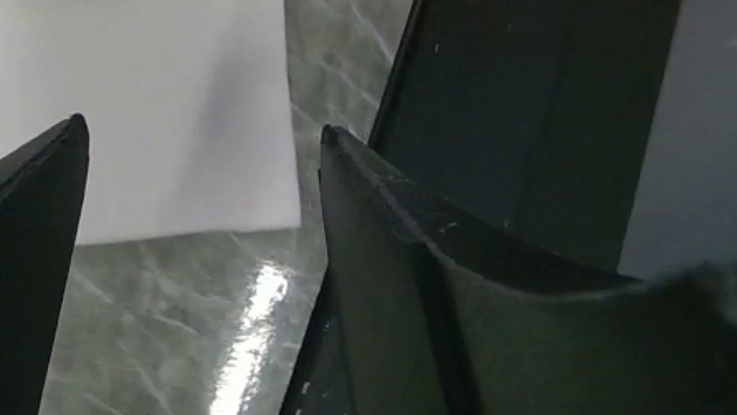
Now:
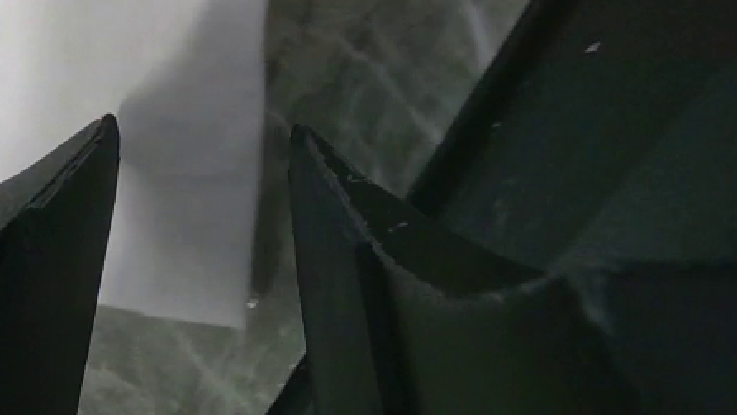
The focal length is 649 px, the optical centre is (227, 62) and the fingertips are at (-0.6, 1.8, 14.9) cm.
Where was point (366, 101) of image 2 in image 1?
[338, 91]
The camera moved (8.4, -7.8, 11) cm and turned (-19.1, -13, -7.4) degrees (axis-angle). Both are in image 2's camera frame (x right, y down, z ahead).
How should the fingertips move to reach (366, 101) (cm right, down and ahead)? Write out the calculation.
In image 1: (338, 91)
Lens distortion: small
Without the rotation = (338, 91) rotated by (19.1, 13, 7.4) degrees = (517, -110)
Shift in y = -110 - 101 = -211 px
Pixels from centre = -110 - 62 = -172 px
Depth = (focal length * move down - pixels from centre * move ahead) / shift = (649 * (-7.8) - (-172) * 11) / (-211) = (-5062.2 - (-1892)) / (-211) = -3170.2 / (-211) = 15.0 cm
Right of the camera = (x - centre x) * depth / focal length = (366 - 227) * 15.0 / 649 = 3.2 cm
Down from the camera = (y - centre y) * depth / focal length = (101 - 62) * 15.0 / 649 = 0.9 cm
From the fingertips = (right, down, depth) - fingertips = (3.2, 0.9, 15.0) - (-0.6, 1.8, 14.9) = (3.8, -0.9, 0.1) cm
Between the fingers? maybe
